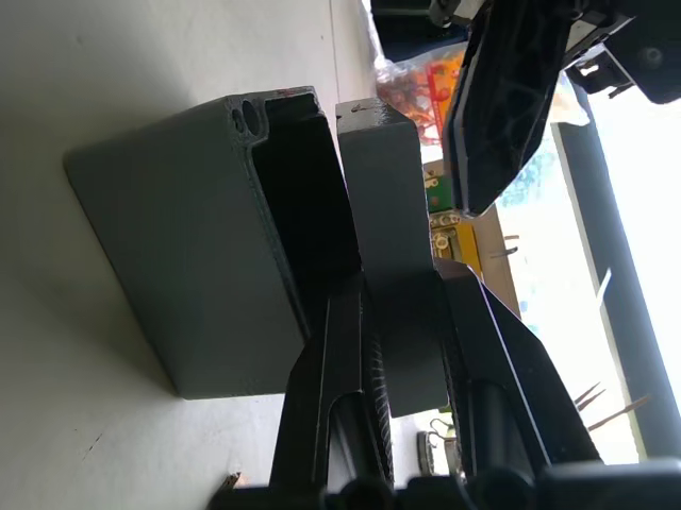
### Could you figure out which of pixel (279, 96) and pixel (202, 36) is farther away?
Pixel (202, 36)

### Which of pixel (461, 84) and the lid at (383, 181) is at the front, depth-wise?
The lid at (383, 181)

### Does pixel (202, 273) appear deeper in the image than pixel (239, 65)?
No

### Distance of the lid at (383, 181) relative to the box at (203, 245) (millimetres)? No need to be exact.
Roughly 45 millimetres

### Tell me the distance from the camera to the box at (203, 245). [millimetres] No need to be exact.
Roughly 96 millimetres

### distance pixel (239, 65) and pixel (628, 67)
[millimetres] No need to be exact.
Roughly 157 millimetres

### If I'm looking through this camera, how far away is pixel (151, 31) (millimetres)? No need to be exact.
Roughly 126 millimetres

